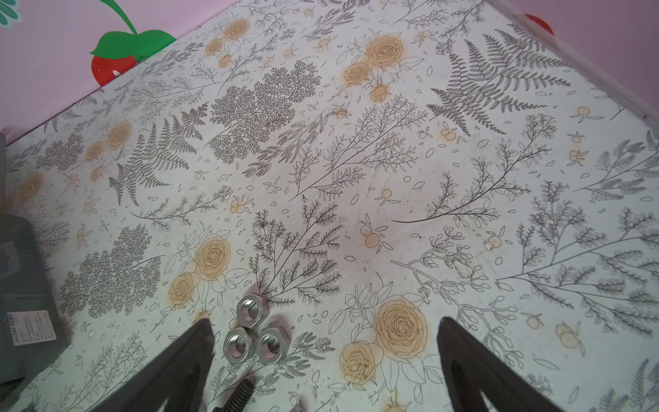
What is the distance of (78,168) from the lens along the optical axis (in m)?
0.322

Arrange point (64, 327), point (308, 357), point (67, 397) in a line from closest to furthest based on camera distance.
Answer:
1. point (308, 357)
2. point (67, 397)
3. point (64, 327)

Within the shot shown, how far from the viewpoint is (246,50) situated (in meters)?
0.320

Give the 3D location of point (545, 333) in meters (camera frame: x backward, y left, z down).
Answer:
(-0.159, -0.152, 0.085)

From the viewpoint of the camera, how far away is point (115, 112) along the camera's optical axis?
342 millimetres

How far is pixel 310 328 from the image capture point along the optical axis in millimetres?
193

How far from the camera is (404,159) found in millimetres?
221

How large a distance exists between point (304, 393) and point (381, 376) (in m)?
0.061

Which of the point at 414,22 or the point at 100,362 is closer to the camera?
the point at 100,362

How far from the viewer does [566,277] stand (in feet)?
0.544

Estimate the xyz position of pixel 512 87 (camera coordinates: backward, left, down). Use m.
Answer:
(-0.219, -0.178, -0.101)

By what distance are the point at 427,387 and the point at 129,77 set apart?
0.525m

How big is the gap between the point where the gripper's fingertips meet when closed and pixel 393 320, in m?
0.108

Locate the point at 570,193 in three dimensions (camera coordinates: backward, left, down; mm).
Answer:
(-182, -194, -6)

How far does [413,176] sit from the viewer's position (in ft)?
0.701

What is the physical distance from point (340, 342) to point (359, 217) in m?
0.098

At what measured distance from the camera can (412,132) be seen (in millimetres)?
228

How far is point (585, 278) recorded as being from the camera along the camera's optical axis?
0.164 metres

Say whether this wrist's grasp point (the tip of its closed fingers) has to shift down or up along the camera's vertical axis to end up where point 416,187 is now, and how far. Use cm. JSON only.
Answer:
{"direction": "up", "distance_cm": 6.3}

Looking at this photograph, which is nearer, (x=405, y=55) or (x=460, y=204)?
(x=460, y=204)

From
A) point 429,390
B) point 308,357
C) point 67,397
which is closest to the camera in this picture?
point 429,390

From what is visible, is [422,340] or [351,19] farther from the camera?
[351,19]

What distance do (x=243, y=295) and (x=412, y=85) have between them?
0.852ft

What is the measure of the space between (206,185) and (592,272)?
1.137 feet

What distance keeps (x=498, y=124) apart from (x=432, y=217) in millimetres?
103

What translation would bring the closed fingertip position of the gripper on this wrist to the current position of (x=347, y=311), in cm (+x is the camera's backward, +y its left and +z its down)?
(-9.6, -1.8, 3.4)

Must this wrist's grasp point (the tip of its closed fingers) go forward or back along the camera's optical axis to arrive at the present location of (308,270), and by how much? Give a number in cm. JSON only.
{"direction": "forward", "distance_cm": 11.3}
